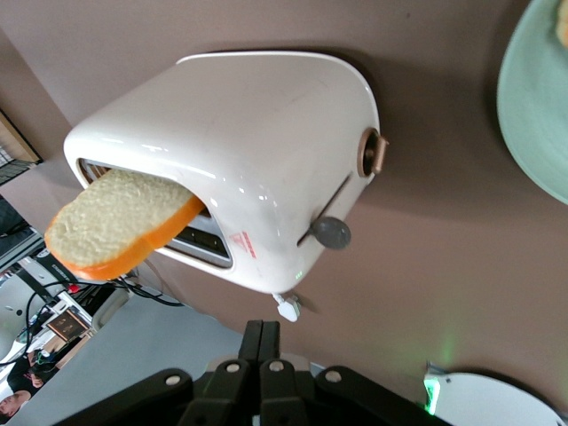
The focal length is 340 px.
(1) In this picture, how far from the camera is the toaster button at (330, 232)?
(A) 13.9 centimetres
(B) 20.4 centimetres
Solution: B
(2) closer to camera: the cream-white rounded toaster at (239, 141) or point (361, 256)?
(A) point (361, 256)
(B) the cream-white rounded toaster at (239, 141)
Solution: B
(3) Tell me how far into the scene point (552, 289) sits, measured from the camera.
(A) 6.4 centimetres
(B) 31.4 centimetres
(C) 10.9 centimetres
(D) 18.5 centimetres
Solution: B
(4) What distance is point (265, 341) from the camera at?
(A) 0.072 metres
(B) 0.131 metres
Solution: B
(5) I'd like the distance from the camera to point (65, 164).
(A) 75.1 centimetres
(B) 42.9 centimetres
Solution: A
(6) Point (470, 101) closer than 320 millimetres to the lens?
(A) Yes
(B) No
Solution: A
